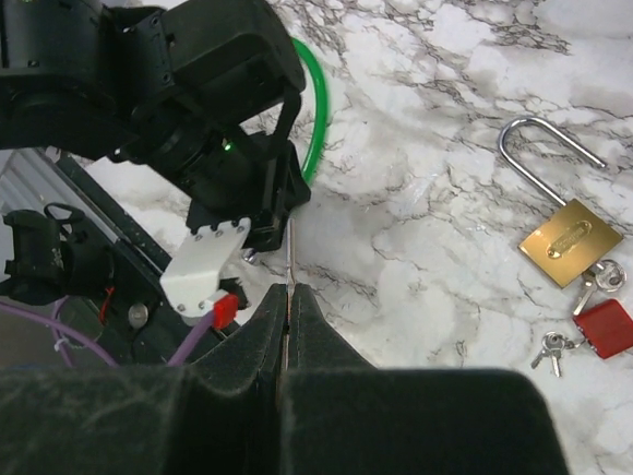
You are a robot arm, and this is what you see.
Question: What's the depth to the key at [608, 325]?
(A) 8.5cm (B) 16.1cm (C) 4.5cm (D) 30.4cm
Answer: (D) 30.4cm

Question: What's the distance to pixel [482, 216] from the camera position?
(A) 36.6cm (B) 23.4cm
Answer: (A) 36.6cm

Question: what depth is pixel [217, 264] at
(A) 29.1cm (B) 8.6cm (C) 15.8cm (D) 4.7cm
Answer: (A) 29.1cm

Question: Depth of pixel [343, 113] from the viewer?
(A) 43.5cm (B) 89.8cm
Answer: (A) 43.5cm

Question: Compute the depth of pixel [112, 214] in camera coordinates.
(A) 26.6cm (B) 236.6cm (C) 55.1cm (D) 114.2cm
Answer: (C) 55.1cm

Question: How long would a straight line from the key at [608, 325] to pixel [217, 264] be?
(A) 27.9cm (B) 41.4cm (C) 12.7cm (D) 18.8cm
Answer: (A) 27.9cm

